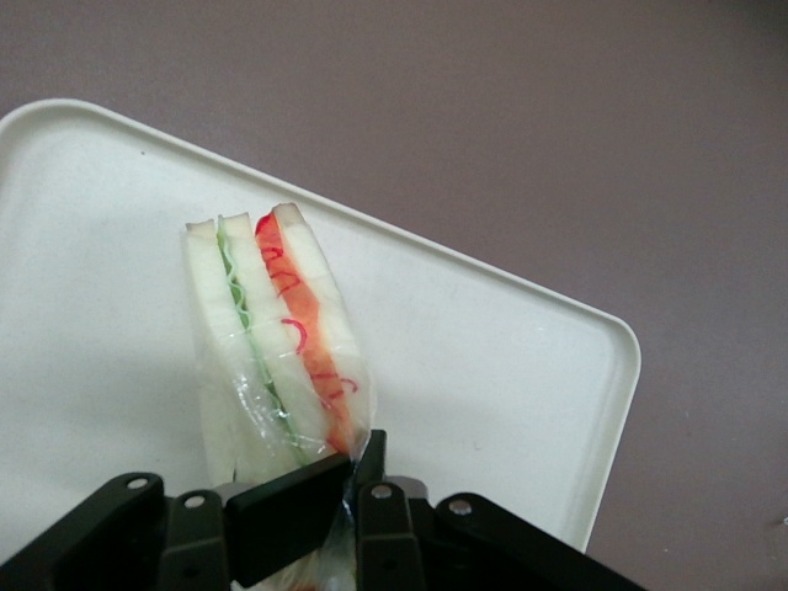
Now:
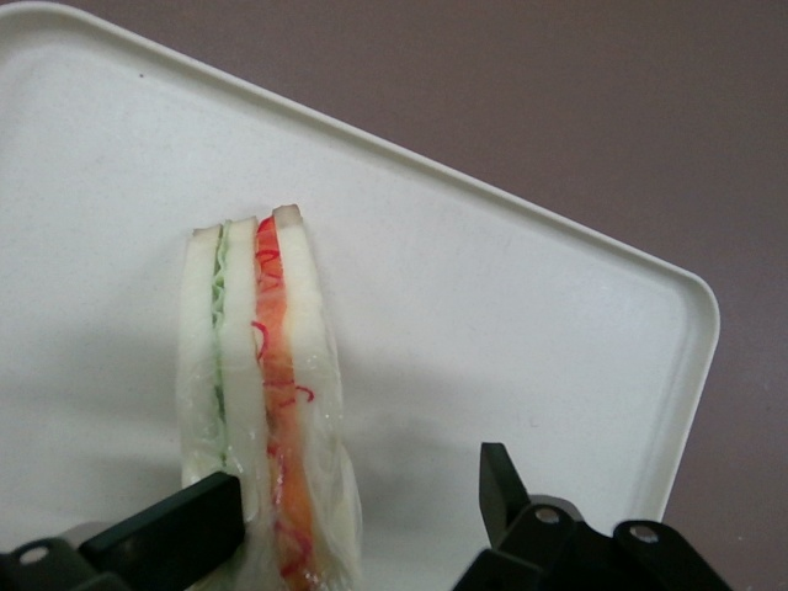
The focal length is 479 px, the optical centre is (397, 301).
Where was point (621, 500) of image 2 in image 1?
[557, 515]
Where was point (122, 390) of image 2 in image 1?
[116, 417]
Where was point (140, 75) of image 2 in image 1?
[142, 153]
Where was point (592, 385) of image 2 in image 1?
[530, 414]
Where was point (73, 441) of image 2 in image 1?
[72, 460]
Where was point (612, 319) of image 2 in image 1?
[547, 356]
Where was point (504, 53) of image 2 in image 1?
[451, 131]
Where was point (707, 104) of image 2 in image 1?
[629, 171]
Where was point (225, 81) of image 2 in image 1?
[213, 158]
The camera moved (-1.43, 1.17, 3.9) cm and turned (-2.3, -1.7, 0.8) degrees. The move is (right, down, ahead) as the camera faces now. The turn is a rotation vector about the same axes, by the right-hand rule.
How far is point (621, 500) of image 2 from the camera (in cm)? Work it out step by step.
In image 1: (557, 515)
Lens distortion: small
Without the rotation = (557, 515) rotated by (2.3, 1.7, -0.8) degrees = (573, 492)
Shift in x = 573 - 621 = -48 px
Pixels from centre = 573 - 397 = 176 px
Depth = (focal length × move right - pixels from centre × move ahead) / shift = (479 × (-1.43) - 176 × 3.9) / (-48) = (-684.97 - 686.4) / (-48) = -1371.37 / (-48) = 28.6 cm
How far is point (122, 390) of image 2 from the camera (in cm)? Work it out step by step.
In image 1: (116, 417)
Lens distortion: small
Without the rotation = (116, 417) rotated by (2.3, 1.7, -0.8) degrees = (139, 399)
Shift in x = 139 - 122 = 17 px
Pixels from centre = 139 - 397 = -258 px
Depth = (focal length × move right - pixels from centre × move ahead) / shift = (479 × (-1.43) - (-258) × 3.9) / 17 = (-684.97 - (-1006.2)) / 17 = 321.23 / 17 = 18.9 cm
